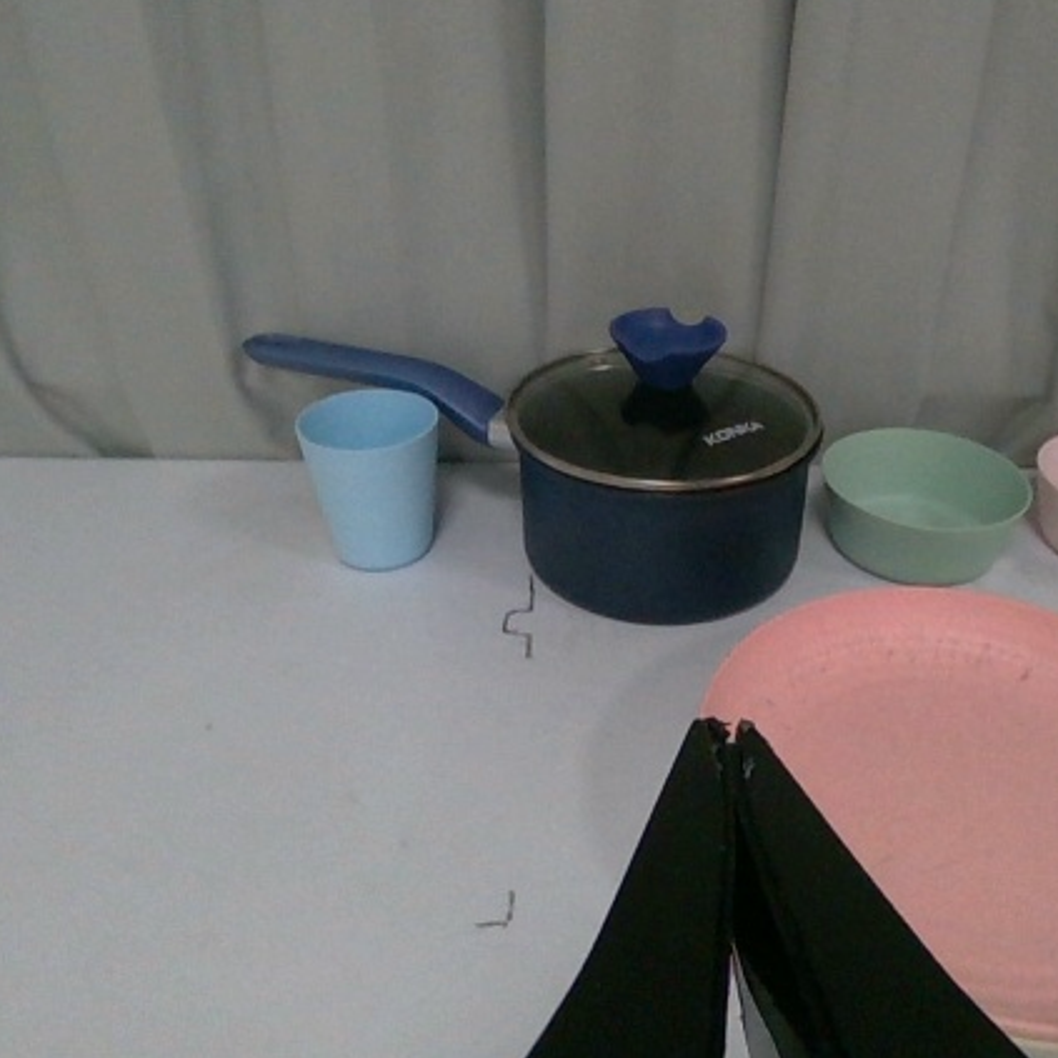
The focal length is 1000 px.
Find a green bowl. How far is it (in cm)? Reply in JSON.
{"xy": [926, 503], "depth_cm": 62.6}
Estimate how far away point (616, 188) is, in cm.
54.1
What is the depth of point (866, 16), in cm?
48.5
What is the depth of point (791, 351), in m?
0.61
